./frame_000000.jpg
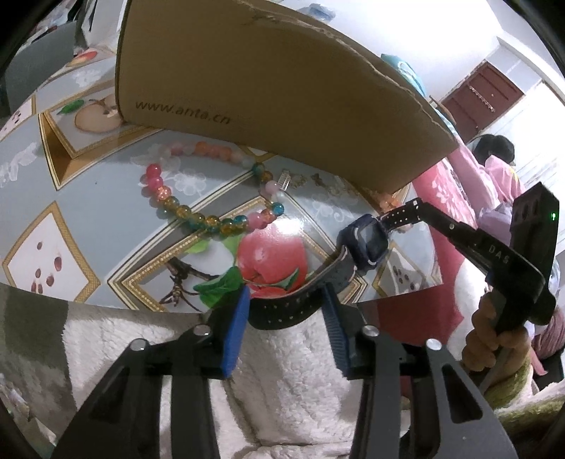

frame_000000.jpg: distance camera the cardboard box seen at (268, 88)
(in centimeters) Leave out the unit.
11.7
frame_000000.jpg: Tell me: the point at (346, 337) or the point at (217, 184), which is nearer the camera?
point at (346, 337)
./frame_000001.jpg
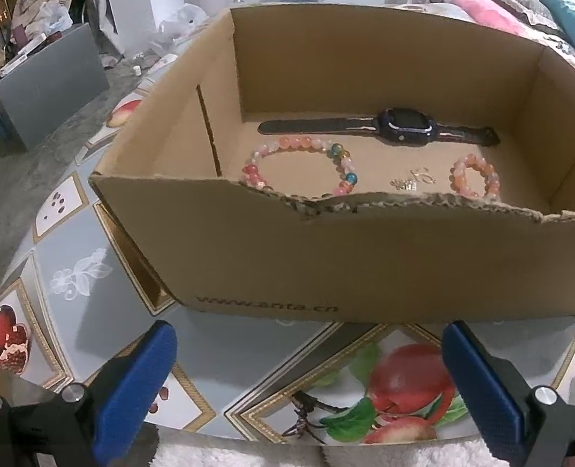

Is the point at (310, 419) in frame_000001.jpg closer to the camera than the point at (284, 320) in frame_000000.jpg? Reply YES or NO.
NO
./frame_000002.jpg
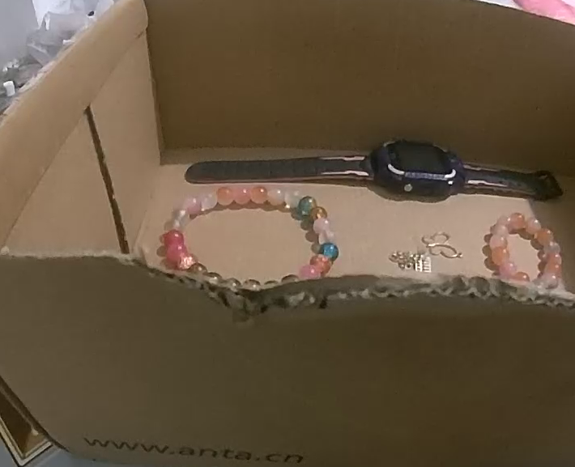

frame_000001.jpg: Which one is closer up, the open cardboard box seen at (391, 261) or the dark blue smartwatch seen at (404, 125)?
open cardboard box
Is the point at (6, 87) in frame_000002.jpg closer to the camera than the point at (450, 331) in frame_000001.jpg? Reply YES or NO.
NO
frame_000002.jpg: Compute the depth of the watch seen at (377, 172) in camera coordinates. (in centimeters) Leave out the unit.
28.7
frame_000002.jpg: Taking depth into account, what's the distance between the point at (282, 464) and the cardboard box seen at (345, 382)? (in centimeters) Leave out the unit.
6.2
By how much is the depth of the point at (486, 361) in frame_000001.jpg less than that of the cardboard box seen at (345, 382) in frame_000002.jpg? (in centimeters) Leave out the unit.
3.5
